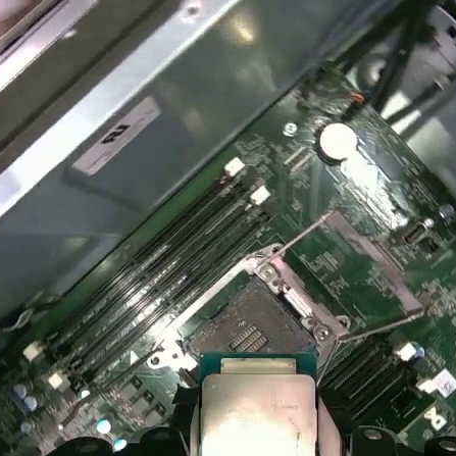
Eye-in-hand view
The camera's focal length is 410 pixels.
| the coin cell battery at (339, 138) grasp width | 23 mm |
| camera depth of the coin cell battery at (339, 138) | 226 mm |
